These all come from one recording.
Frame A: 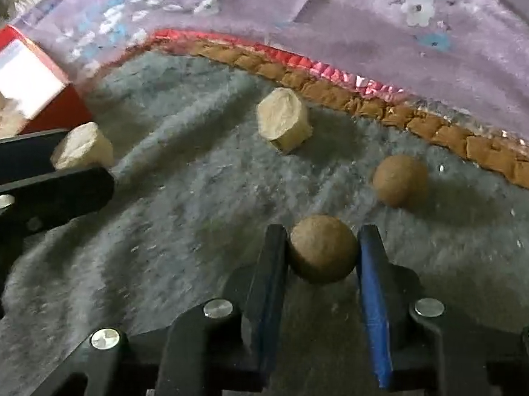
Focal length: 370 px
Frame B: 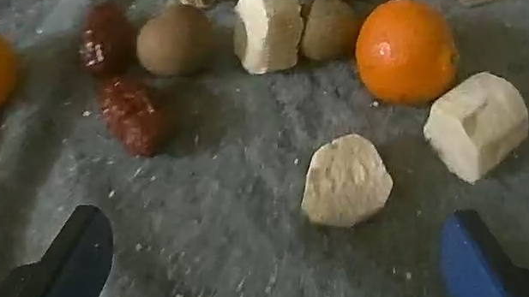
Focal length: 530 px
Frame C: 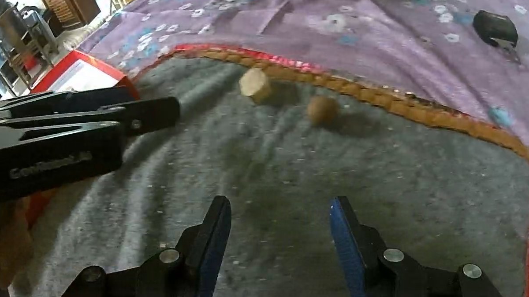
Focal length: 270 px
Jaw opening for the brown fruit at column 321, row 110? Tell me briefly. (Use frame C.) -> Looks like 2.1 centimeters.
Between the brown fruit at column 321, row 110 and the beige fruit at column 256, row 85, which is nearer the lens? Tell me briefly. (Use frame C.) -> The closer one is the brown fruit.
